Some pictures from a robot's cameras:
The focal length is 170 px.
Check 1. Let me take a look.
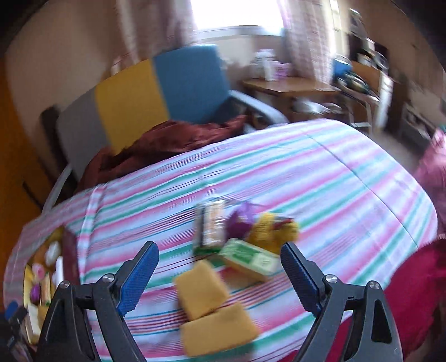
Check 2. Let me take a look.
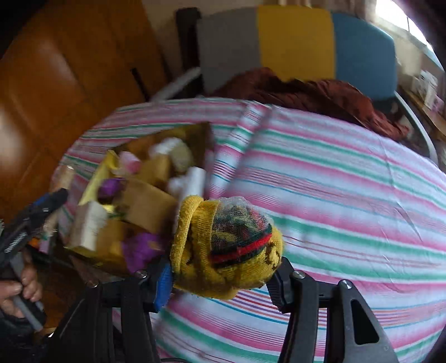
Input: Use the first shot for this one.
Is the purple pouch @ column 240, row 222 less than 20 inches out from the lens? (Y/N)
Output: Y
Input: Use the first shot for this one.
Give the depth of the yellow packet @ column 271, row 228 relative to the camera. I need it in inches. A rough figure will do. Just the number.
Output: 9
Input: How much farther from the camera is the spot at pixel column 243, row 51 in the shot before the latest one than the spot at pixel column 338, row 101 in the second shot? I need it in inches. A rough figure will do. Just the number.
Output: 23
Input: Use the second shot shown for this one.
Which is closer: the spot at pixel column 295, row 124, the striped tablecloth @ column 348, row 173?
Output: striped tablecloth @ column 348, row 173
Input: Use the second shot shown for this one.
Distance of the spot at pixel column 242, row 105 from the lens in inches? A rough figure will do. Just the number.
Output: 16
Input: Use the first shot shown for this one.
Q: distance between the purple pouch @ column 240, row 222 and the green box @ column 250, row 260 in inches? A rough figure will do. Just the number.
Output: 2
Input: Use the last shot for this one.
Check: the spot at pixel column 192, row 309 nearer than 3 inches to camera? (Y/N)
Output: N
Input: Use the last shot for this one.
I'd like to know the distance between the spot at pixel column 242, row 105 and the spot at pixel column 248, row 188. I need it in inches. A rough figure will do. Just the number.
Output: 10
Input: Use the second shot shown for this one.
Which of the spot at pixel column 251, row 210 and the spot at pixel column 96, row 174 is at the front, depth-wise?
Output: spot at pixel column 251, row 210
